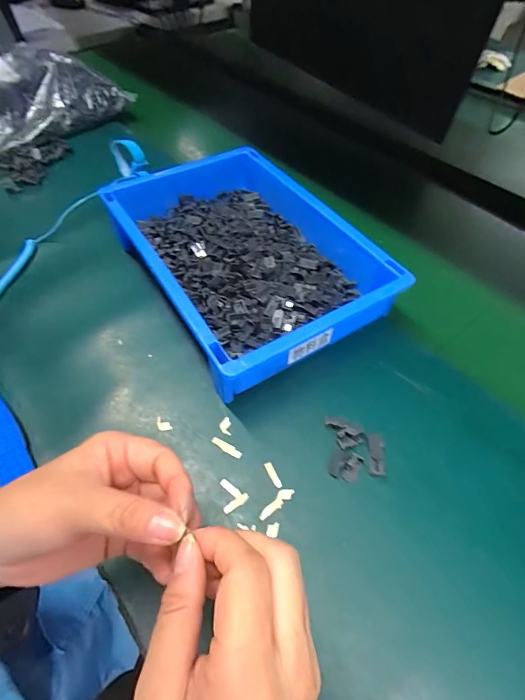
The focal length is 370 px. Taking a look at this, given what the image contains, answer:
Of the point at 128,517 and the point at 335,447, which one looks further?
the point at 335,447

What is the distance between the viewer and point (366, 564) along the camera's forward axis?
277 mm

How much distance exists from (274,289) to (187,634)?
306 mm

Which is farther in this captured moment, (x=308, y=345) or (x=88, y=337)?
(x=88, y=337)

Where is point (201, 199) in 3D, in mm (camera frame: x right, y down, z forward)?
(-83, -204, 508)

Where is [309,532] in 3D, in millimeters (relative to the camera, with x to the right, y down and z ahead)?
(36, 141, 289)

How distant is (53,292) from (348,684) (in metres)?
0.470

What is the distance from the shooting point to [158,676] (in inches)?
5.55

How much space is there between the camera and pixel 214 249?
0.425 metres

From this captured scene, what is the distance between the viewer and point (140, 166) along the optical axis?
0.551m

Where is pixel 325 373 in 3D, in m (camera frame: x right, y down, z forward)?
(0.061, 0.023, 0.361)

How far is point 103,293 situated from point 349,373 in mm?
308

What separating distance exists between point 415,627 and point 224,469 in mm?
177

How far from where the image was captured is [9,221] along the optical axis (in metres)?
0.545

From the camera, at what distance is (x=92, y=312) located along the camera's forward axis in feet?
1.438

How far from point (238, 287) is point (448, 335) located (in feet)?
0.941

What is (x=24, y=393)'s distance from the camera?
37.3cm

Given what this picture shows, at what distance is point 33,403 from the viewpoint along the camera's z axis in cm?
36.8

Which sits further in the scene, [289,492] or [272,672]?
[289,492]

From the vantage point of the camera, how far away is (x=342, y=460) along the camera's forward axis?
1.025 feet

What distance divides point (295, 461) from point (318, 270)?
0.699 feet

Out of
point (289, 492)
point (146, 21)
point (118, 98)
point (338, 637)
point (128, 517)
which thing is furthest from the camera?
point (146, 21)

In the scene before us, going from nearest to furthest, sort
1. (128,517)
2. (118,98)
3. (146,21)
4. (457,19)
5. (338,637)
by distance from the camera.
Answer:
1. (128,517)
2. (338,637)
3. (457,19)
4. (118,98)
5. (146,21)
